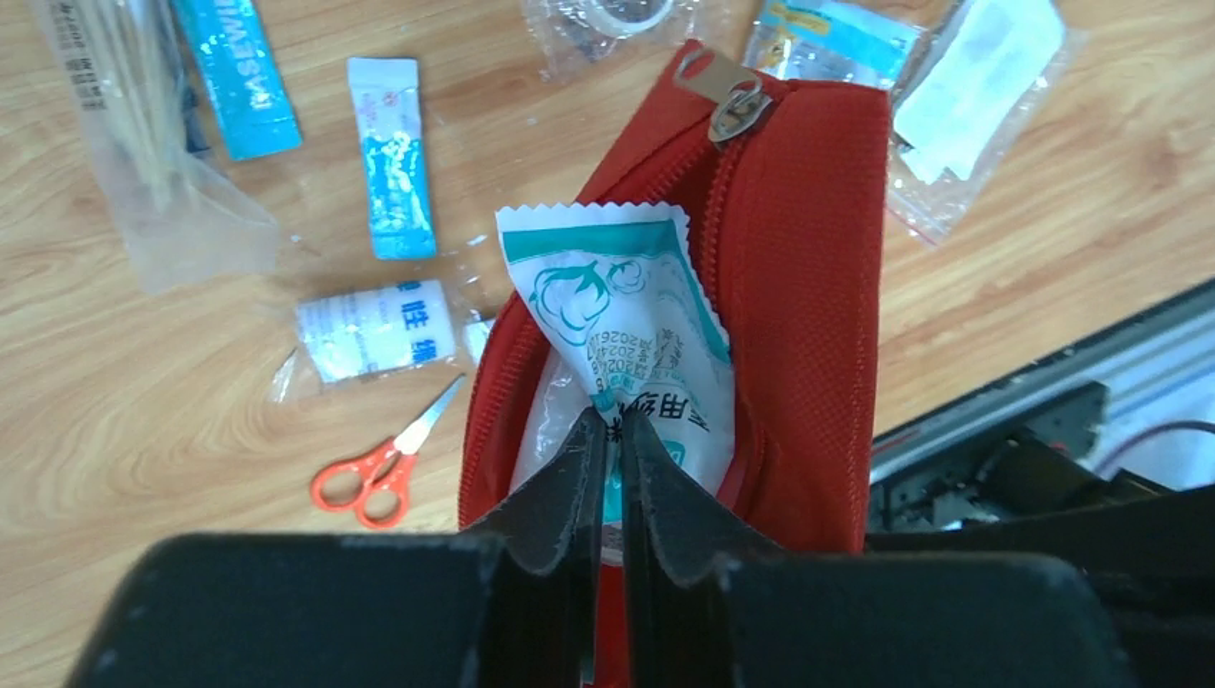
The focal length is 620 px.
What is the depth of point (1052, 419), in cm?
45.5
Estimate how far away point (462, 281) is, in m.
0.27
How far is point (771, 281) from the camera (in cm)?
10.8
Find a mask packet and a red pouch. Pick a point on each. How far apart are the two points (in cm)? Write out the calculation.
Mask packet: at (605, 280), depth ≈ 11.9 cm
Red pouch: at (778, 192), depth ≈ 10.5 cm
Gap across the image ≈ 3.3 cm
Depth gap = 11.9 - 10.5 = 1.4 cm
Distance = √(gap across the image² + depth gap²) = √(3.3² + 1.4²) = 3.6 cm
